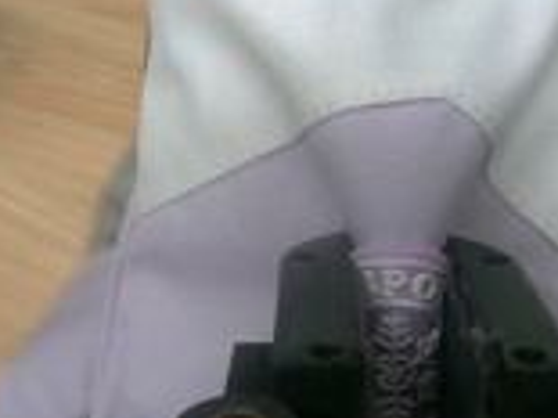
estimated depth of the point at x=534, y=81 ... 12.1 cm
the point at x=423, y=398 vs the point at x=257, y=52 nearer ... the point at x=423, y=398
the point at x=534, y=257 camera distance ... 12.7 cm
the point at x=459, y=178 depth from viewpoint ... 11.2 cm
